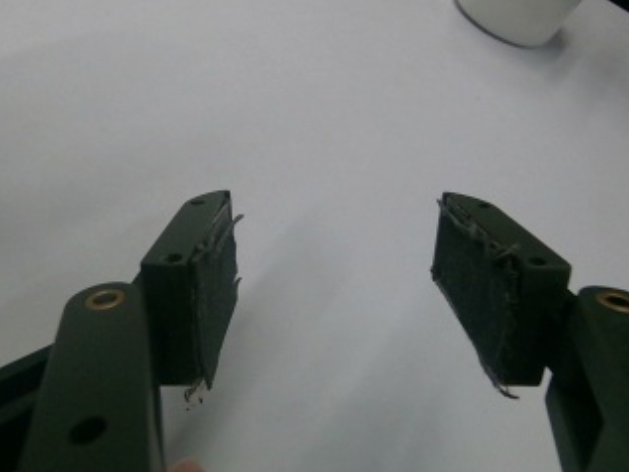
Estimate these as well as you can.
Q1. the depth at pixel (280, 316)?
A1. 5.4 in

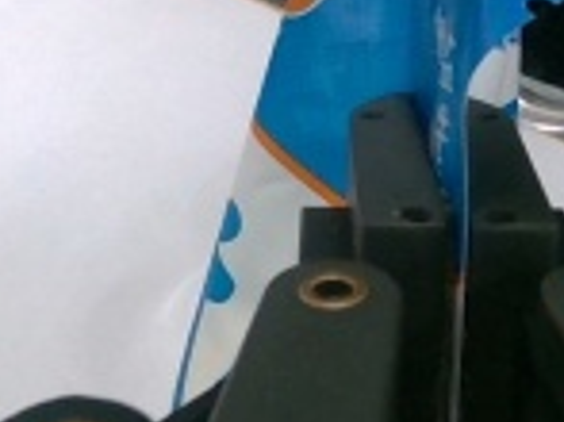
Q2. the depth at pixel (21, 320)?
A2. 13.2 in

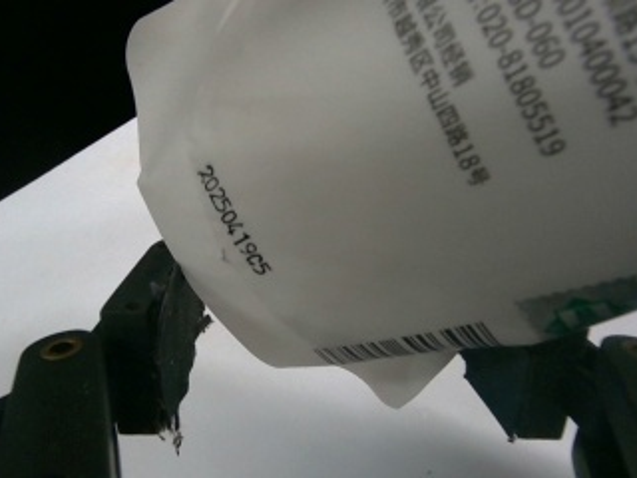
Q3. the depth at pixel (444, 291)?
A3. 2.5 in

